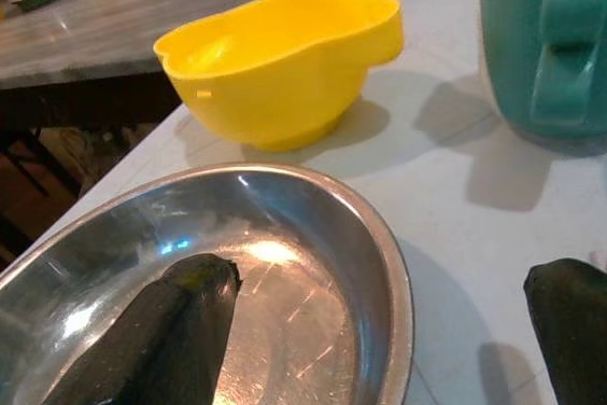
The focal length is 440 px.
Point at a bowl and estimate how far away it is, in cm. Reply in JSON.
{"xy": [269, 70], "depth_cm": 17.5}
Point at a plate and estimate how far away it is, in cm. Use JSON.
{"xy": [312, 380], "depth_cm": 12.9}
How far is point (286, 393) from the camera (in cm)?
12.9
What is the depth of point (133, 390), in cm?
5.9
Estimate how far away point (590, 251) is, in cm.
13.8
